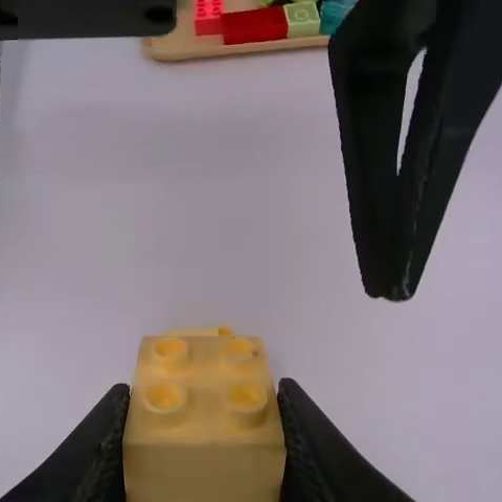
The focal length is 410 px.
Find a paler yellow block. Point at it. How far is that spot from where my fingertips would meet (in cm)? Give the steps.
Where the fingertips would meet: at (206, 406), depth ≈ 9.5 cm
Paler yellow block: at (203, 436), depth ≈ 7.8 cm
Forward = object depth - fingertip depth = 7.8 - 9.5 = -1.7 cm
Right of the fingertips ≈ -0.1 cm
Down from the fingertips ≈ -0.1 cm
Straight-line distance = √(forward² + right² + down²) = √((-1.7)² + (-0.1)² + (-0.1)²) = 1.7 cm
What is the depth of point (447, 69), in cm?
6.9
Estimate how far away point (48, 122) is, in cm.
39.7
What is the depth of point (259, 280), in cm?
31.1
